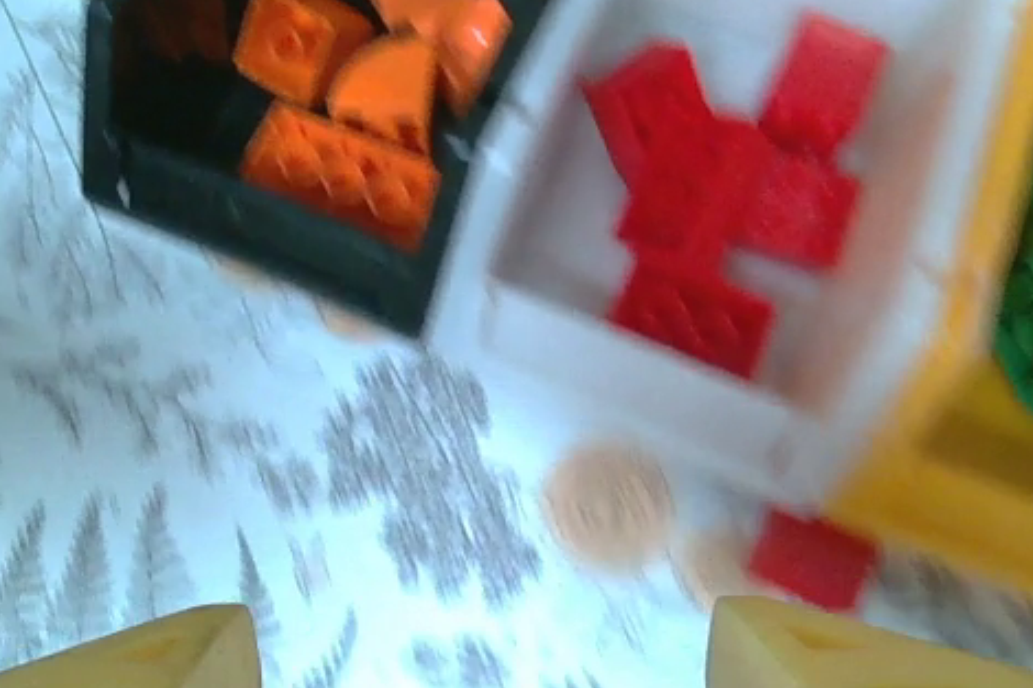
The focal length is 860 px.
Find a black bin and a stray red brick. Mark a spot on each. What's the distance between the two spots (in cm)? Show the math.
Black bin: pixel (260, 238), depth ≈ 25.9 cm
Stray red brick: pixel (812, 557), depth ≈ 24.9 cm
Offset in the image plane ≈ 18.8 cm
Depth offset = 25.9 - 24.9 = 1.0 cm
Straight-line distance = √(offset in the image plane² + depth offset²) = √(18.8² + 1.0²) = 18.8 cm
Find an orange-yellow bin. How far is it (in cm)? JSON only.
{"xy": [996, 513], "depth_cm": 22.5}
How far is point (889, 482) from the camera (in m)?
0.23
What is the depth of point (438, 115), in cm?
29.5
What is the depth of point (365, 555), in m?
0.26
